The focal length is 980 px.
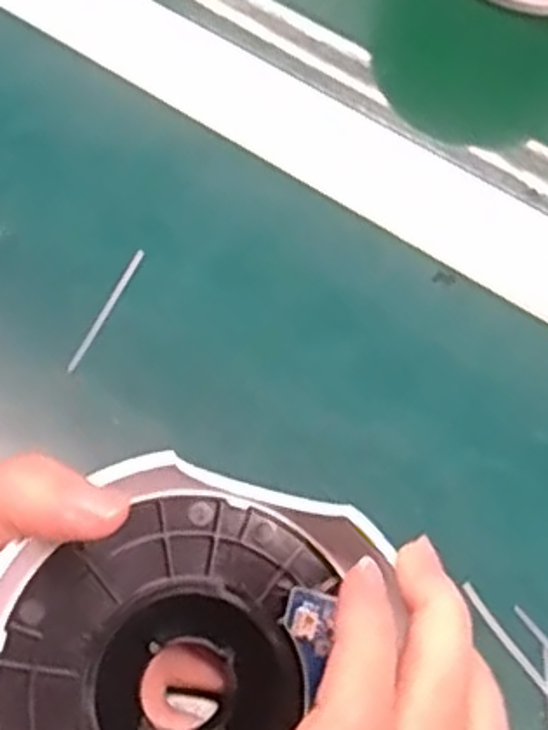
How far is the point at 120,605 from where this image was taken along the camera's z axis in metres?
0.252

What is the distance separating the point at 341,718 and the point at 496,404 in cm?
15.3

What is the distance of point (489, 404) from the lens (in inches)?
13.00

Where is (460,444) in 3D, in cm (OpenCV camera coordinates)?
(6.0, 2.6, 32.4)

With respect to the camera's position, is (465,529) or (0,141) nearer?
(465,529)

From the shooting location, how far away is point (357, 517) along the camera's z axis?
0.811 feet

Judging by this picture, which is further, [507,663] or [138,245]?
[138,245]

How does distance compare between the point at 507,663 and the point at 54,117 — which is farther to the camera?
the point at 54,117

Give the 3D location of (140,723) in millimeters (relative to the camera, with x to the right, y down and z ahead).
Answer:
(-34, 92, 250)

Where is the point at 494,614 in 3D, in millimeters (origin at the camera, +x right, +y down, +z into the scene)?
(66, 75, 302)

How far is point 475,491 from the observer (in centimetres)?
31.8

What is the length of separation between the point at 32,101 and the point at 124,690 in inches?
8.93

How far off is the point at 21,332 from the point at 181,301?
0.056 m

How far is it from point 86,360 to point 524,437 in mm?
147

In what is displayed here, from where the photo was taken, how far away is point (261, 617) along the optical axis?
26.0cm

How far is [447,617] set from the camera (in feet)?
0.757

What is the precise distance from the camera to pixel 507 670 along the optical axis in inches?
11.64

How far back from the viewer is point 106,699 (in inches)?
9.78

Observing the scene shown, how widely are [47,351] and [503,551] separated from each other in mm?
160

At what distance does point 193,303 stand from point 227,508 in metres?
0.098

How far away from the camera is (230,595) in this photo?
259mm
